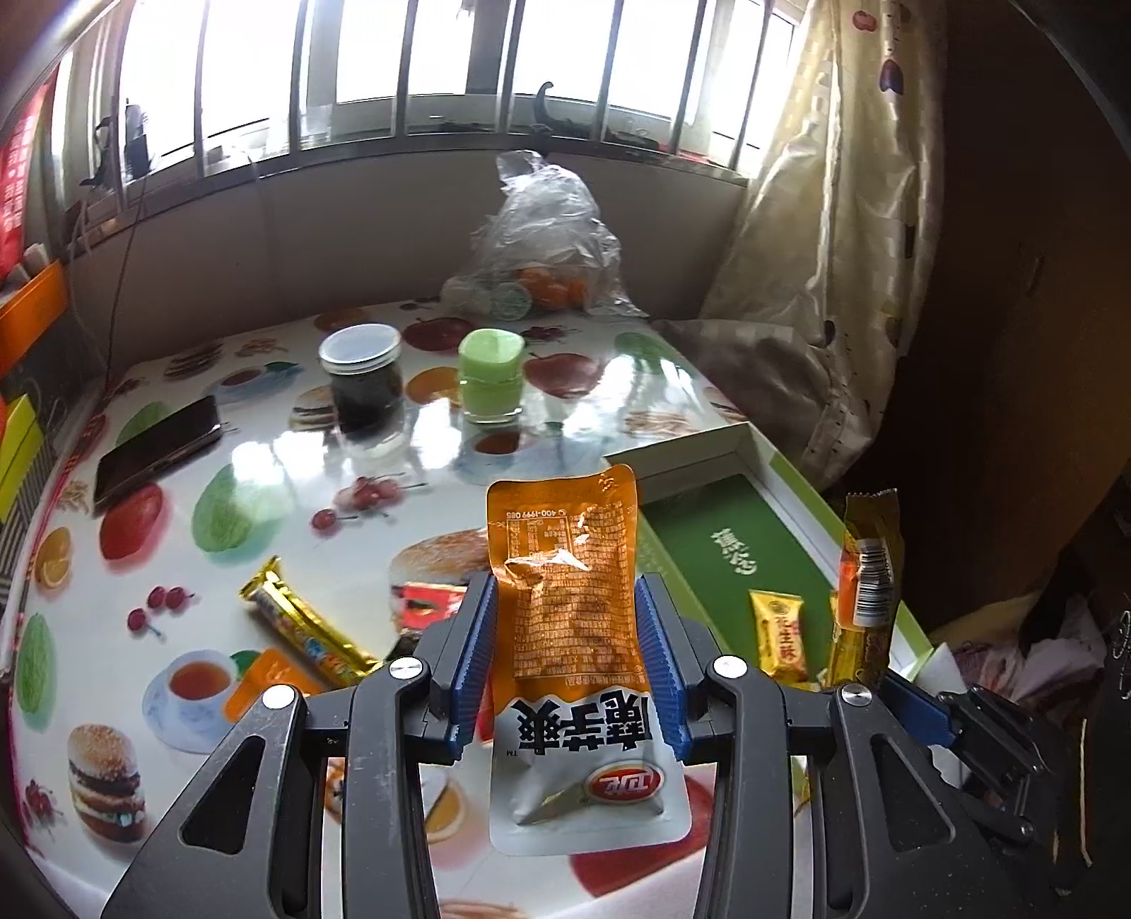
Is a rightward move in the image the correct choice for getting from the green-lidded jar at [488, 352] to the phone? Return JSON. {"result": "no"}
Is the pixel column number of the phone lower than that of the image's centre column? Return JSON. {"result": "yes"}
